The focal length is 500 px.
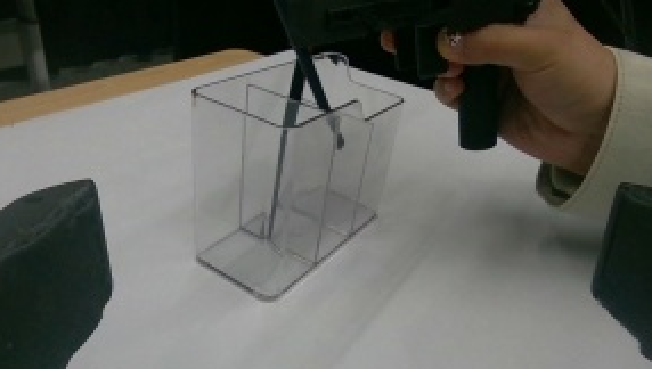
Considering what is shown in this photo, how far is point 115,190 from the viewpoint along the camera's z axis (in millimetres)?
342

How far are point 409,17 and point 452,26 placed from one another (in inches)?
0.88

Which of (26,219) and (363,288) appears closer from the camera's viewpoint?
(26,219)

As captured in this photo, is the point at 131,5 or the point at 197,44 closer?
the point at 197,44

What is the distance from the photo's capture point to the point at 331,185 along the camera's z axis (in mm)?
269

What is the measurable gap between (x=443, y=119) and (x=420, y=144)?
0.093m

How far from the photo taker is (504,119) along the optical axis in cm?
31.4

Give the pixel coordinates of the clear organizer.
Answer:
(290, 190)

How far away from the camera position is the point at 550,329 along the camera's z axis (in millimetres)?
273

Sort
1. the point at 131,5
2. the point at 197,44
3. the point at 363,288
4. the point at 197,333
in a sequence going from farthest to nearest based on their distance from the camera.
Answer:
the point at 131,5
the point at 197,44
the point at 363,288
the point at 197,333

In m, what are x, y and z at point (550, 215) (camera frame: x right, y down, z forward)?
(0.178, 0.025, 0.393)

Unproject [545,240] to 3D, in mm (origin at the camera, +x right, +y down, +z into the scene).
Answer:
(159, 41, 357)

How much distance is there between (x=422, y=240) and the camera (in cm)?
33.6

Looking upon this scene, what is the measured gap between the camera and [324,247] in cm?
29.5

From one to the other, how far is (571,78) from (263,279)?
192mm

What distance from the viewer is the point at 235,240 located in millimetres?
261

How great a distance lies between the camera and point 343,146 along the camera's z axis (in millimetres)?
263

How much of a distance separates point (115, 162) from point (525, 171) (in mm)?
357
